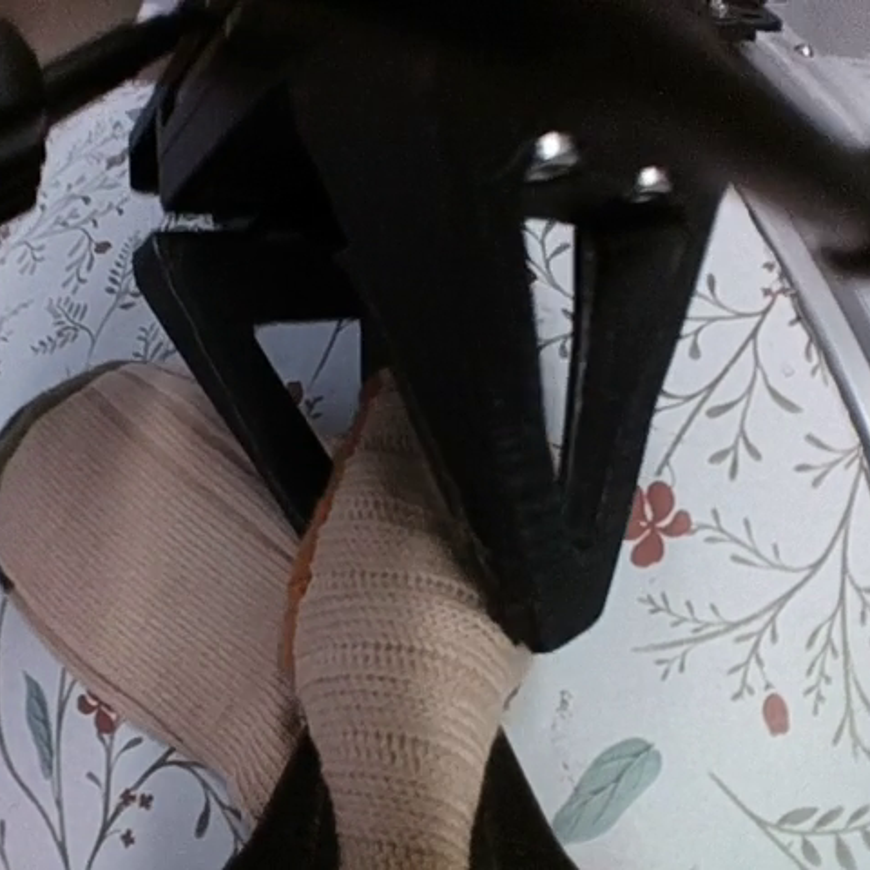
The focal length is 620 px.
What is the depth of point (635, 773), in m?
0.097
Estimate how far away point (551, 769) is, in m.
0.101
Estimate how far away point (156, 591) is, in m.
0.109
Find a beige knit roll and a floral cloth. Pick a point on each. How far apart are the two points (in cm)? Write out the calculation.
Beige knit roll: at (405, 669), depth ≈ 7.2 cm
Floral cloth: at (736, 720), depth ≈ 9.7 cm
Difference in the image plane ≈ 6.9 cm
Depth difference = 9.7 − 7.2 = 2.5 cm
Total distance = √(difference in the image plane² + depth difference²) = √(6.9² + 2.5²) = 7.3 cm
